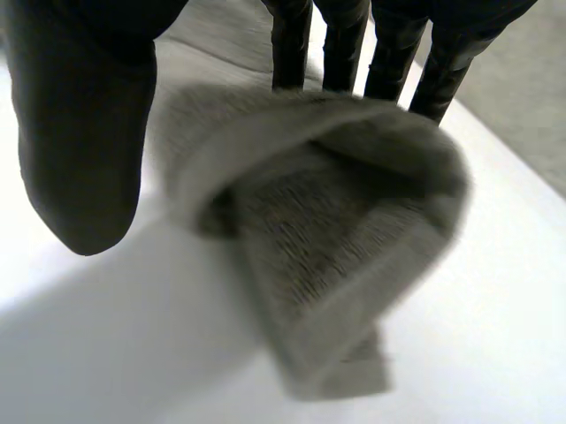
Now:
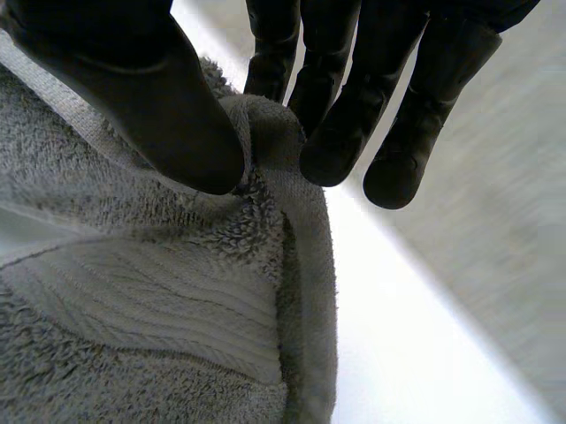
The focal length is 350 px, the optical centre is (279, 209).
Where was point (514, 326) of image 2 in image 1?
[550, 180]
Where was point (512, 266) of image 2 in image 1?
[552, 119]
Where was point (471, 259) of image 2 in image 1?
[508, 119]
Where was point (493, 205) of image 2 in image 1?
[535, 55]
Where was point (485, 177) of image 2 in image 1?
[528, 25]
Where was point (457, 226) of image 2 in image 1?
[494, 87]
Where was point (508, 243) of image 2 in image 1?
[549, 95]
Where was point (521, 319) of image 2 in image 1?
[558, 172]
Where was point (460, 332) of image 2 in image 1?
[506, 183]
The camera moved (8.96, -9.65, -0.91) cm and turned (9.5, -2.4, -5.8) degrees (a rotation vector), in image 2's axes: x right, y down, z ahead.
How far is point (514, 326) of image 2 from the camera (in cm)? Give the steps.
Match in image 1: (550, 180)
Lens distortion: small
Without the rotation = (550, 180) rotated by (-9.5, 2.4, 5.8) degrees = (575, 268)
Disparity in x = 575 - 514 = 61 px
Pixels from centre = 575 - 279 = 296 px
Depth = (focal length · move right - pixels from centre · move ahead) / disparity = (350 · 8.96 - 296 · (-0.91)) / 61 = (3136 - (-269.36)) / 61 = 3405.36 / 61 = 55.8 cm
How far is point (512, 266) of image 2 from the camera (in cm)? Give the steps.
Match in image 1: (552, 119)
Lens distortion: small
Without the rotation = (552, 119) rotated by (-9.5, 2.4, 5.8) degrees = (575, 206)
Disparity in x = 575 - 512 = 63 px
Pixels from centre = 575 - 279 = 296 px
Depth = (focal length · move right - pixels from centre · move ahead) / disparity = (350 · 8.96 - 296 · (-0.91)) / 63 = (3136 - (-269.36)) / 63 = 3405.36 / 63 = 54.1 cm
